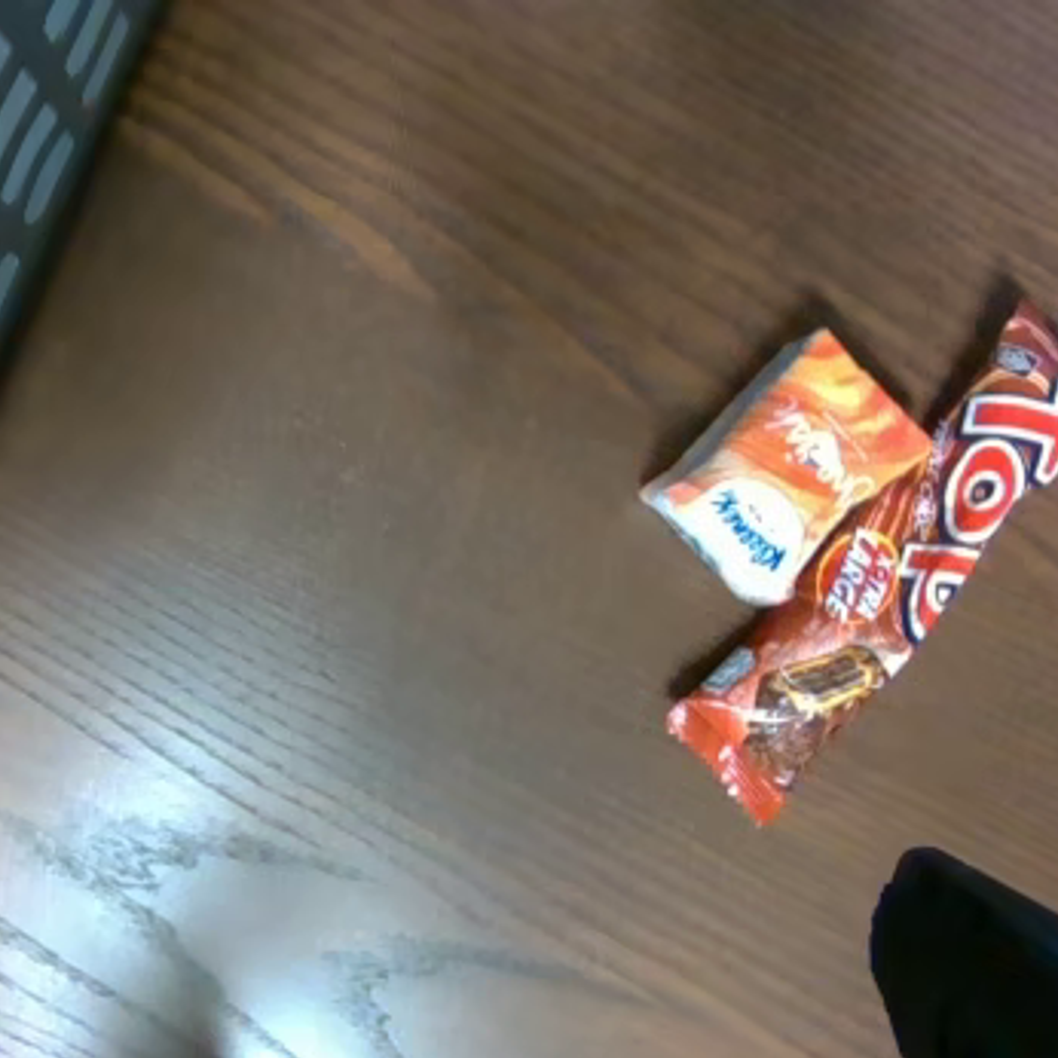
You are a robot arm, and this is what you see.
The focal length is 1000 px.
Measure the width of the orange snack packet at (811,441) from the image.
about 5 centimeters
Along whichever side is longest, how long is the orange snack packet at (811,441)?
about 7 centimeters
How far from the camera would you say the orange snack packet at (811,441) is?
about 30 centimeters
